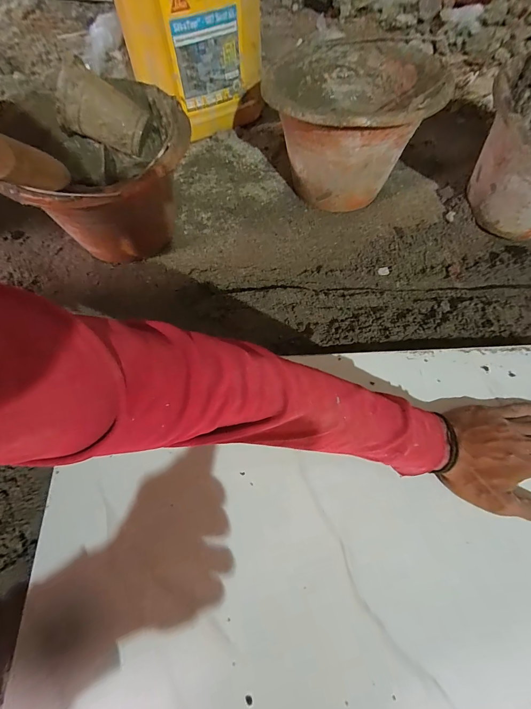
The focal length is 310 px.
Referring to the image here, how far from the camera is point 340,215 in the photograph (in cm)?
53.9

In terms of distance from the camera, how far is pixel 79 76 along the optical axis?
0.39m

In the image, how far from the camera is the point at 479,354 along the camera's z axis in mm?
399

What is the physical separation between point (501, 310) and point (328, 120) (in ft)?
1.15

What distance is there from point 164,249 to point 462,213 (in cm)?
50.1

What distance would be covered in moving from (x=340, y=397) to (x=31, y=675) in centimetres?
38.0

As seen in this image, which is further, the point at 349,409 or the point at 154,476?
the point at 154,476

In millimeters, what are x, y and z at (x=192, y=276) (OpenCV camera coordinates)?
(-115, -122, 485)

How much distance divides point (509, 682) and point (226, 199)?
69.0 centimetres

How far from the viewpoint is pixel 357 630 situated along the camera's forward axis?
11.58 inches

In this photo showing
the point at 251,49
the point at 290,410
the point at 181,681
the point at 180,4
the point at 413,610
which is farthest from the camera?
the point at 251,49

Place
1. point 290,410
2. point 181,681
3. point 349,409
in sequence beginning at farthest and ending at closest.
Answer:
point 181,681, point 349,409, point 290,410

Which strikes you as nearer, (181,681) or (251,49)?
(181,681)

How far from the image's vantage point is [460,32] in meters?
0.78

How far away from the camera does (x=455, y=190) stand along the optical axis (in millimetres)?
542

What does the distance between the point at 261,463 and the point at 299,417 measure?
156 millimetres

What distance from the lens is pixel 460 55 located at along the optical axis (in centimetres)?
76.5

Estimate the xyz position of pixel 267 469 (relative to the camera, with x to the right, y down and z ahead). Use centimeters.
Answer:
(0.3, 12.9, 34.7)

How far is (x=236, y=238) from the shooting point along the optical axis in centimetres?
53.3

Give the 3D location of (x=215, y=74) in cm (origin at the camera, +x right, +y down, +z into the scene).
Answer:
(-8.8, -49.4, 54.6)

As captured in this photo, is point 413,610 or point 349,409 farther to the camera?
point 413,610

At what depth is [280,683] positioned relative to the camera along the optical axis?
0.911 feet

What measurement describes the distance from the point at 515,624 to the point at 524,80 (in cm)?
64.3
